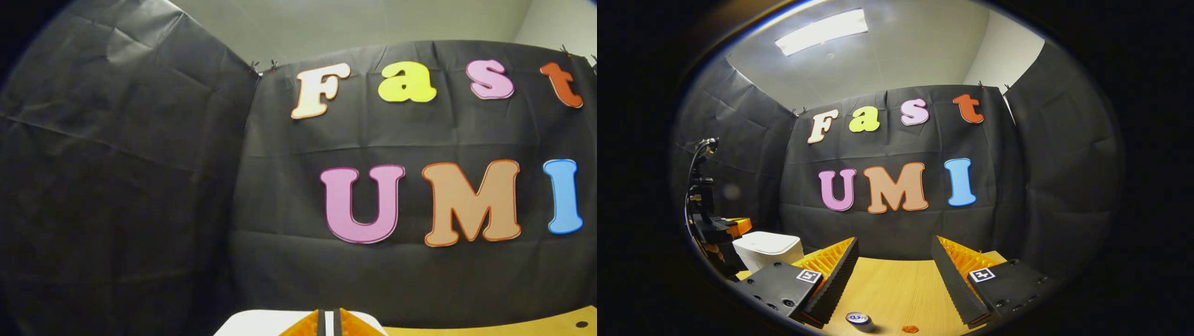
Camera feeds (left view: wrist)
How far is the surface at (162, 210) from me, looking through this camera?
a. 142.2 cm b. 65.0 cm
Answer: b.
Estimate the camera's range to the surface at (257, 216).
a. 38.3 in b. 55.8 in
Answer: a.
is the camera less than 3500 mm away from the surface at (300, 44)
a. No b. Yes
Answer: b.
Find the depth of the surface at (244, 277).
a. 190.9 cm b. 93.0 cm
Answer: b.
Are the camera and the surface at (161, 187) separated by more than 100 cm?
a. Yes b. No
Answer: b.
